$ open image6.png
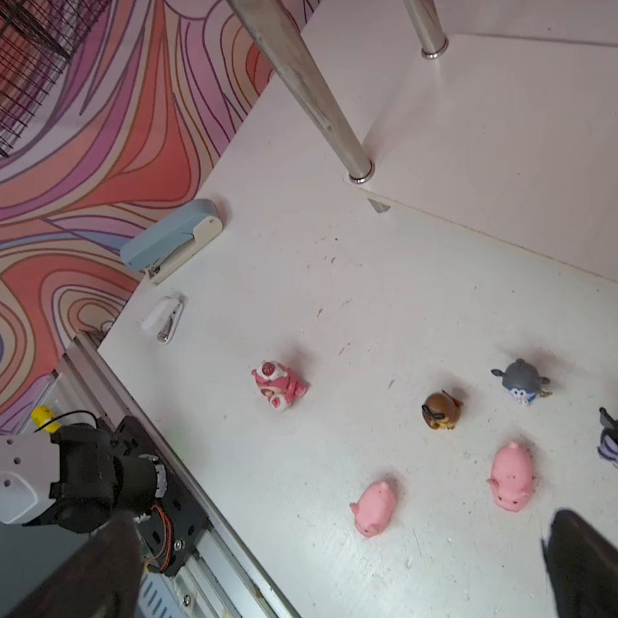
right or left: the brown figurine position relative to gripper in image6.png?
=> right
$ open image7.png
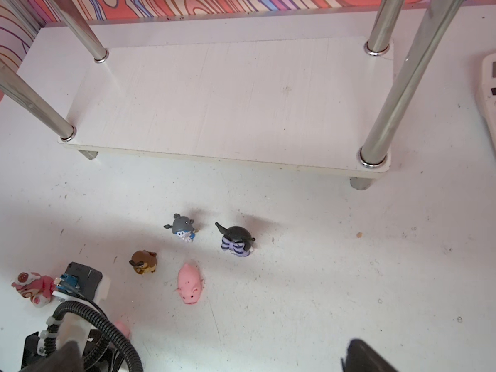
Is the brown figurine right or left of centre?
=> left
